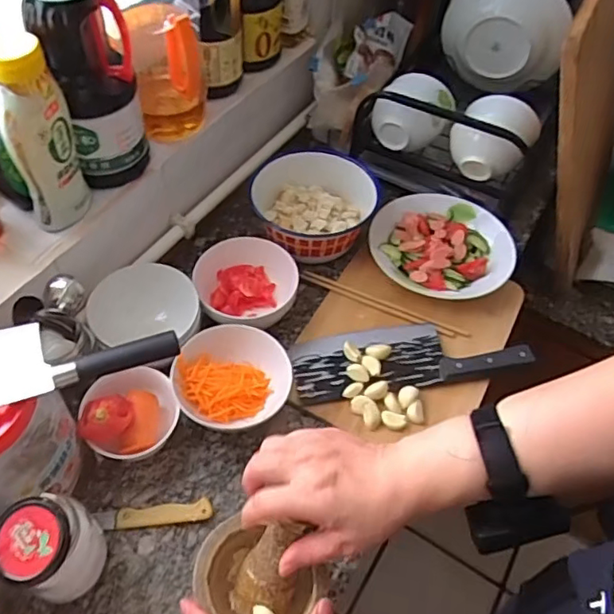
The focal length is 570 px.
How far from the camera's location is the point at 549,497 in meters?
0.45

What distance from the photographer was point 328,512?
43.5 centimetres

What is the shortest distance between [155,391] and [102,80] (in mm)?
358

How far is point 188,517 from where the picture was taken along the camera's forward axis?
608 millimetres

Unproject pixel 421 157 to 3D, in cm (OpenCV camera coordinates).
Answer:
(16.6, -22.4, 85.8)

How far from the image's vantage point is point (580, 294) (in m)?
0.97

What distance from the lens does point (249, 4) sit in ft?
2.52

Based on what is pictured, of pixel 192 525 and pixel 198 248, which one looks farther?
pixel 198 248

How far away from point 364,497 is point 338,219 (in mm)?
474

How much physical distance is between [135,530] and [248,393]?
191 millimetres

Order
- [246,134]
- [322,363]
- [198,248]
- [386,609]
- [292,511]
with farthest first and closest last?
1. [386,609]
2. [246,134]
3. [198,248]
4. [322,363]
5. [292,511]

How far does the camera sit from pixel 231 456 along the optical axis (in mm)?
661

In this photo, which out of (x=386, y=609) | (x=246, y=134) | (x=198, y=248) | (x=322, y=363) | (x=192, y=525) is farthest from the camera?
(x=386, y=609)

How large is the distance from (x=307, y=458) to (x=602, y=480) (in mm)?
207

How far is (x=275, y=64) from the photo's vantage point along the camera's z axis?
32.71 inches

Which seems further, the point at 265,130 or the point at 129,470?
the point at 265,130

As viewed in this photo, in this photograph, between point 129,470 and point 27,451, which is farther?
point 129,470

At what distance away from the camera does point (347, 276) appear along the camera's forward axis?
799mm

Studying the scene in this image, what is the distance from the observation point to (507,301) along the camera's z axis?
782 millimetres

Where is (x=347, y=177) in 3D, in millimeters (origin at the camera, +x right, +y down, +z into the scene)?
(56, -191, 836)

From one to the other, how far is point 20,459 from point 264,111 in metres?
0.62

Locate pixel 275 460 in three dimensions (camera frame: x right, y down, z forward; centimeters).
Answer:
(-2.7, 12.3, 46.5)

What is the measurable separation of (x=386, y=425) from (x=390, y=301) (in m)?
0.17
